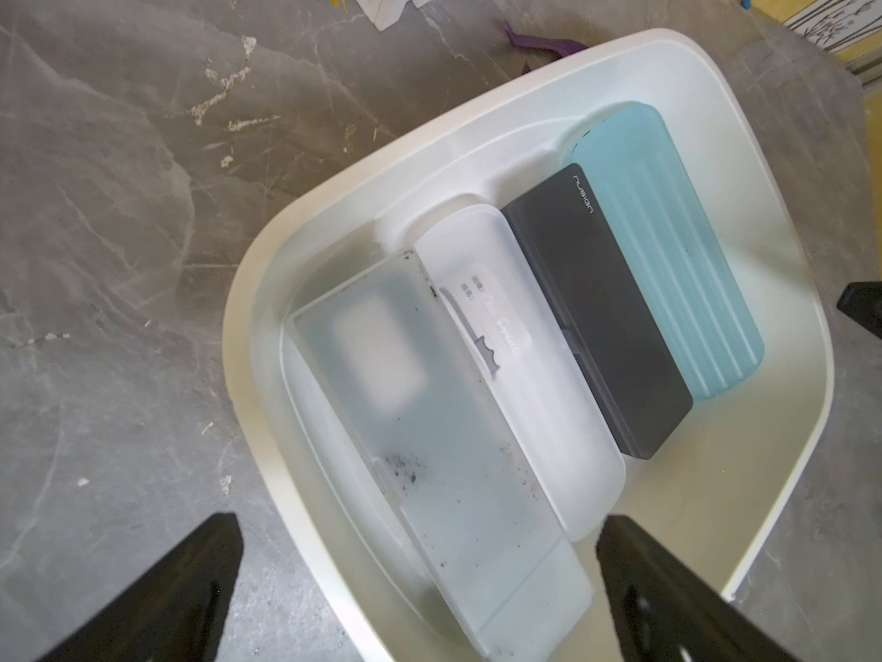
To line the hand up with the black case at (555, 219), how far left or right, and how far up or down? Use cm.
Right 9.8 cm, up 2.8 cm
Based on this wrist cam shot, is the frosted rectangular case at (389, 358) left of where the TCP is now? Write 1 for yes and 0 for no.
1
Is the frosted rectangular case at (389, 358) still farther away than 4.7 cm along the line the tool tip is pointing? Write 1 for yes and 0 for no.
1
How far in front of the end effector tip, along its axis, is the black case at (555, 219)? Use cm.
20.0 cm
